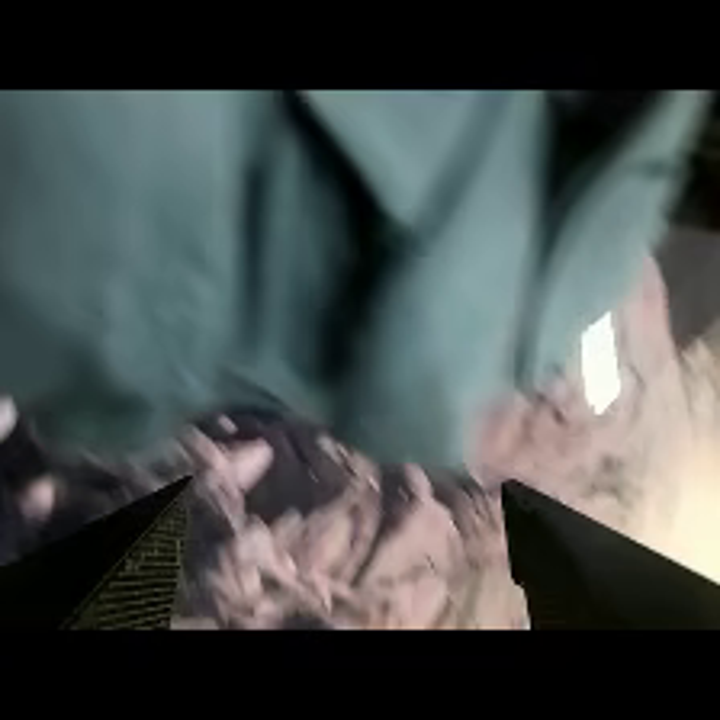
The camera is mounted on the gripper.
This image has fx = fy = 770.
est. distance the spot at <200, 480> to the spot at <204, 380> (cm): 3.5
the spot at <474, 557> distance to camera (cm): 36.9
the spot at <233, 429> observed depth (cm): 25.3
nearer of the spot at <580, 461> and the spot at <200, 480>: spot at <200, 480>
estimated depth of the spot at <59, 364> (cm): 20.7
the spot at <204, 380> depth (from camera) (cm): 23.9
